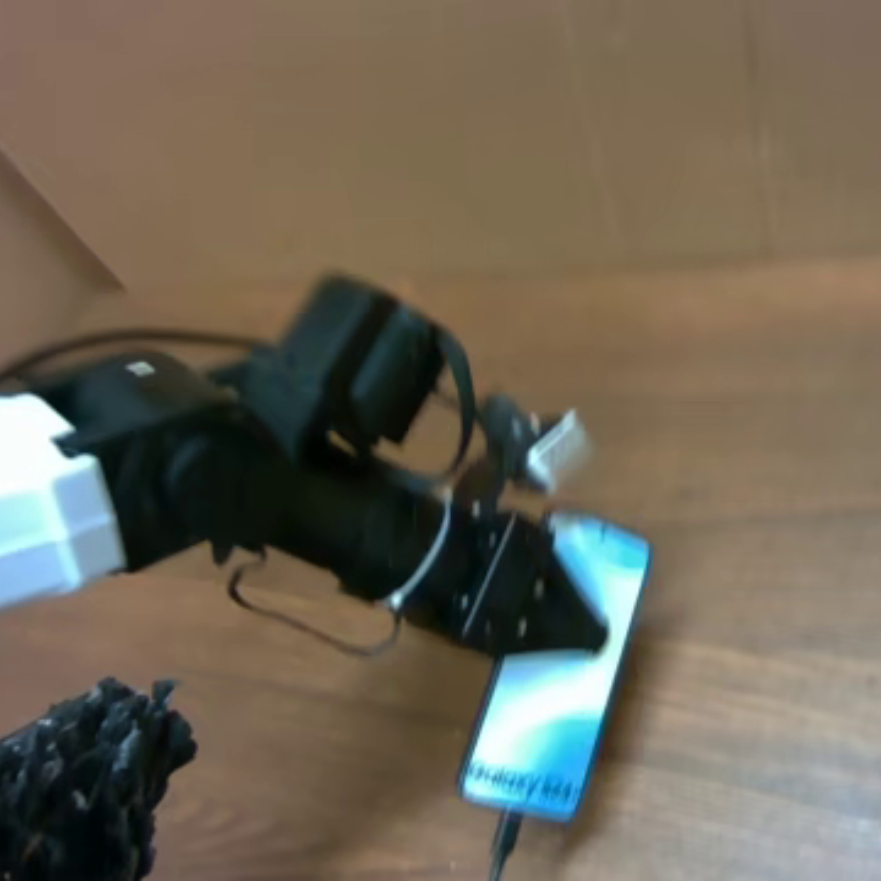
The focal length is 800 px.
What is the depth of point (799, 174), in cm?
65.8
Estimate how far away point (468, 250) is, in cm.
82.0
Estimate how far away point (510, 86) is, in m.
0.66
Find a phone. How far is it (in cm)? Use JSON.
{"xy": [551, 686], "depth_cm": 44.3}
